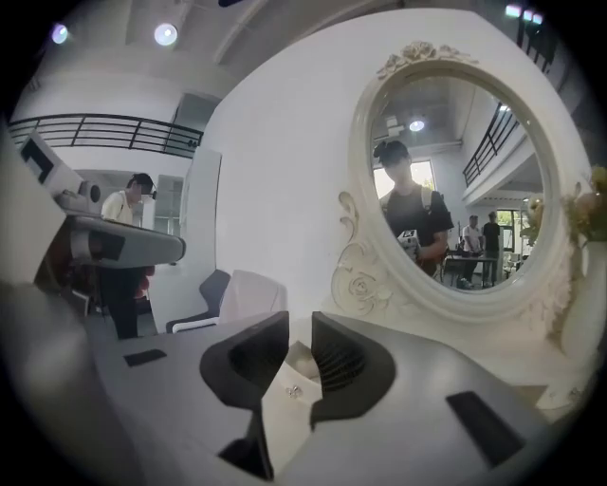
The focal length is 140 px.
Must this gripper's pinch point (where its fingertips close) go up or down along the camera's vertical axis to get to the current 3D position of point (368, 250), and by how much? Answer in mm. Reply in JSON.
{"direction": "up", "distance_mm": 31}

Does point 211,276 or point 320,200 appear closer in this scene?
point 320,200

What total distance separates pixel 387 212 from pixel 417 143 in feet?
0.605

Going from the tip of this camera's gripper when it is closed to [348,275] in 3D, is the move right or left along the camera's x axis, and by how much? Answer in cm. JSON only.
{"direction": "right", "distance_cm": 11.6}

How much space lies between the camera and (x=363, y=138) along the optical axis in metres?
0.290

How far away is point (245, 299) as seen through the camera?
0.659m

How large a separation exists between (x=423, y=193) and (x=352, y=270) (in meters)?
0.235

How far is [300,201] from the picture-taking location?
498 mm

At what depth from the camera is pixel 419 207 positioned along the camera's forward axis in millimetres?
247

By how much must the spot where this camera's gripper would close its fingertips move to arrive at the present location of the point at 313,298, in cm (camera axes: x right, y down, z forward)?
(4.0, 14.3, 35.3)

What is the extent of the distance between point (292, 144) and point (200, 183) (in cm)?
103.3

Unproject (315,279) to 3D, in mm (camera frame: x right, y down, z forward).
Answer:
(39, 129, 458)

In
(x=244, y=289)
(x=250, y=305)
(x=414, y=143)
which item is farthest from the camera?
(x=244, y=289)

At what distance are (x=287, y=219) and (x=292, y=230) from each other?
0.160 ft

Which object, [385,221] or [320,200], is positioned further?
[320,200]

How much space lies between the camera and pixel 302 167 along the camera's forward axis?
1.594 ft

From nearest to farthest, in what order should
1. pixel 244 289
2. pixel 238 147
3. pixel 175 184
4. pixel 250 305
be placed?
pixel 250 305 → pixel 244 289 → pixel 238 147 → pixel 175 184

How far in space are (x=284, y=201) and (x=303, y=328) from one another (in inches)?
19.38

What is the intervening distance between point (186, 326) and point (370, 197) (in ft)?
3.384

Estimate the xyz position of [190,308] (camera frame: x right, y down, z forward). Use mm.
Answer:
(-946, 567, 945)

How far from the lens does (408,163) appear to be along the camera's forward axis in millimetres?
257

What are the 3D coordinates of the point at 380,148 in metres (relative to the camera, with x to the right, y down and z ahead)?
(0.187, -0.222, 0.287)

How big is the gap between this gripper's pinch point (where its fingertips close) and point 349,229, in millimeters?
269

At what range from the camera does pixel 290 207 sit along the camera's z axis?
0.531 meters

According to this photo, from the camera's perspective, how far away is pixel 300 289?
1.638 feet

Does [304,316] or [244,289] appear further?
[244,289]

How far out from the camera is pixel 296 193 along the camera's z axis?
20.09 inches
